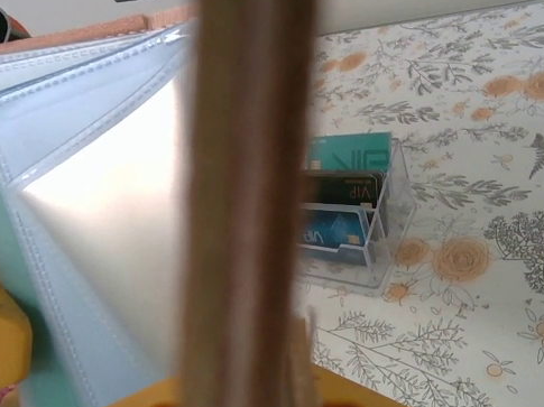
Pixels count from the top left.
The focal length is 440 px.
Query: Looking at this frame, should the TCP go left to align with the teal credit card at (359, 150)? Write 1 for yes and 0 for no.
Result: 0
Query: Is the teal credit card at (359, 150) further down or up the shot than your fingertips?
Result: up
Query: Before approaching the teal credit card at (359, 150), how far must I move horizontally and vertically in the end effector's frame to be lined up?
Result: right by 9.3 cm; down by 4.8 cm
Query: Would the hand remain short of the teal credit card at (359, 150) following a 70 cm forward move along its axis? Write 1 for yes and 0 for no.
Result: 0
